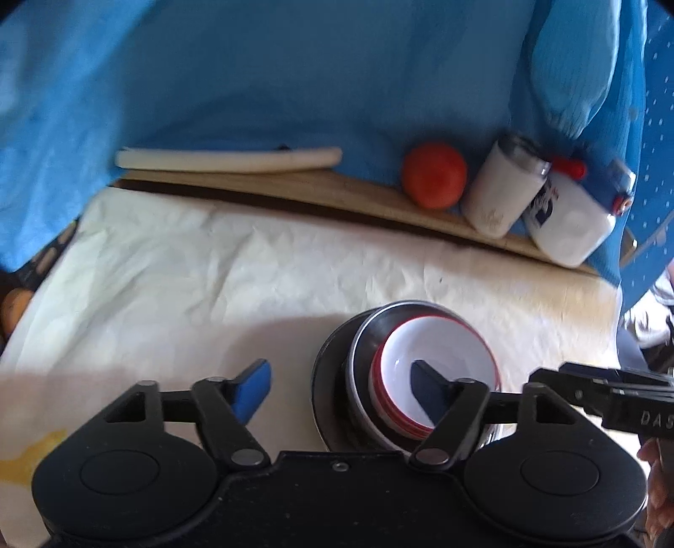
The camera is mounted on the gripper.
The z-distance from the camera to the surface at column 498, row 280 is 35.5 centimeters.
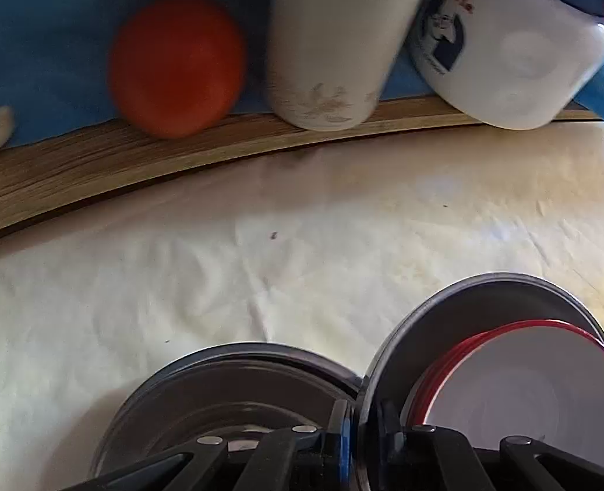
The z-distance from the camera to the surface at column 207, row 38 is 17.9 centimeters.
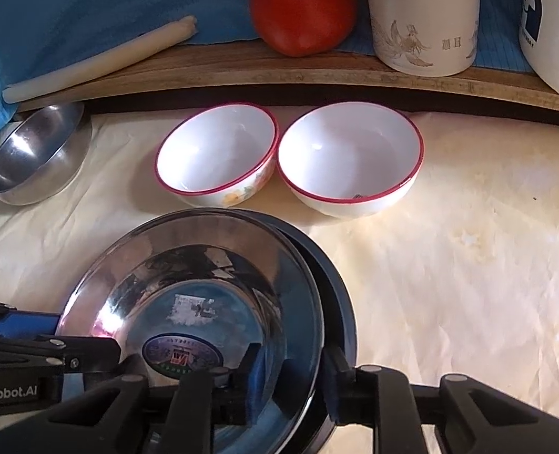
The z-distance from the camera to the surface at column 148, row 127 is 33.6 centimeters.
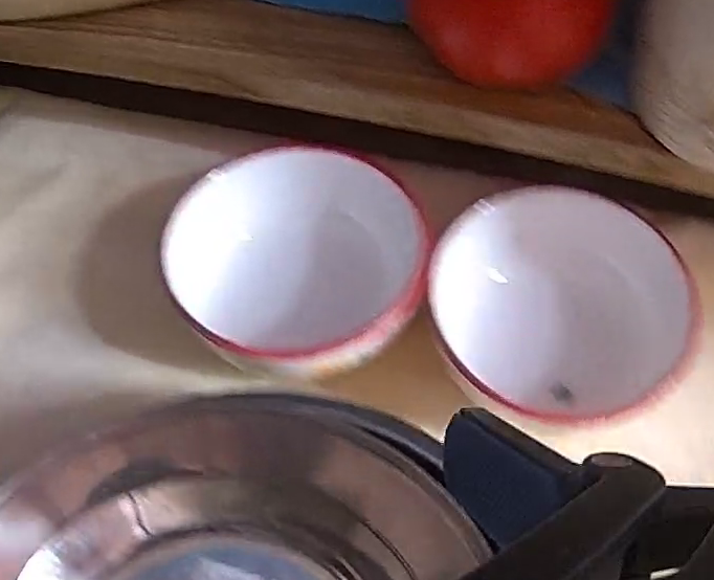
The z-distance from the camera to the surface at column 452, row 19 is 22.3 centimeters.
